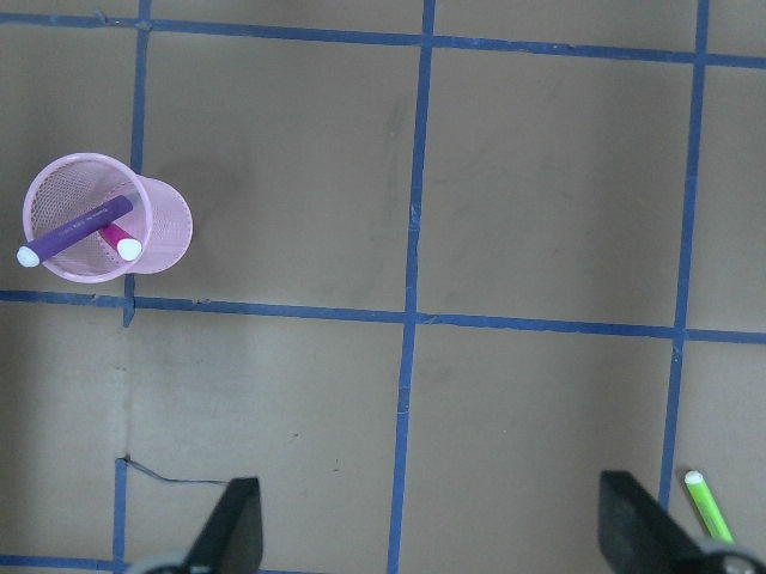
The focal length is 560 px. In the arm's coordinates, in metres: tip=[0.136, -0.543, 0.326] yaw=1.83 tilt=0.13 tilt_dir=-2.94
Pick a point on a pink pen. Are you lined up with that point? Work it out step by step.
Pink pen: pixel (113, 233)
Where the gripper would land: (398, 359)
Error right in the image: about -0.209 m
Error up in the image: about 0.107 m
Image right, in the arm's axes = (cos(yaw), sin(yaw)) = (cos(1.83), sin(1.83)) = (-0.256, 0.967)
Image up, in the arm's axes = (-sin(yaw), cos(yaw)) = (-0.967, -0.256)
Move = error right * image right + error up * image up = -0.209 * (-0.256, 0.967) + 0.107 * (-0.967, -0.256) = (-0.050, -0.229) m
Target = tip + move = (0.136, -0.543) + (-0.050, -0.229) = (0.086, -0.772) m
Distance to move = sqrt((-0.050)^2 + (-0.229)^2) = 0.234 m
Lined up (within 0.02 m)? 0.234 >= 0.02, so no
